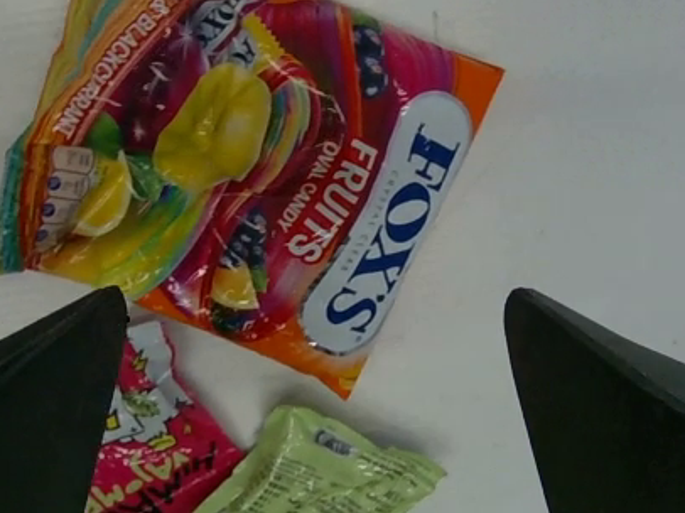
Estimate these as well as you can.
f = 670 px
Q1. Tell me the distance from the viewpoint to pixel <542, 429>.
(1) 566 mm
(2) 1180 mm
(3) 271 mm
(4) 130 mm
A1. (4) 130 mm

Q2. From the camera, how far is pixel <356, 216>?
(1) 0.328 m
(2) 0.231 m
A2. (2) 0.231 m

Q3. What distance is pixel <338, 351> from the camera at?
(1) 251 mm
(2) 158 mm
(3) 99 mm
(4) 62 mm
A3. (1) 251 mm

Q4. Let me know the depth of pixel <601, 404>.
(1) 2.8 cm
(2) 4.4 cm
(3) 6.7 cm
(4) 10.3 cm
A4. (4) 10.3 cm

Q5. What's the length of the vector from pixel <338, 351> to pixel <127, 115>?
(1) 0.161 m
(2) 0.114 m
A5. (2) 0.114 m

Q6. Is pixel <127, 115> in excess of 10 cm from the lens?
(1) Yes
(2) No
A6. (1) Yes

